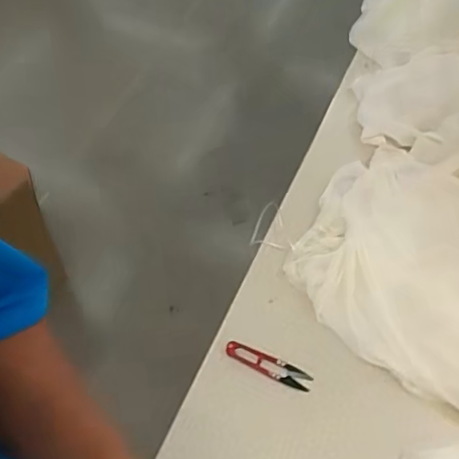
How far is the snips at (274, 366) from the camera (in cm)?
61.2
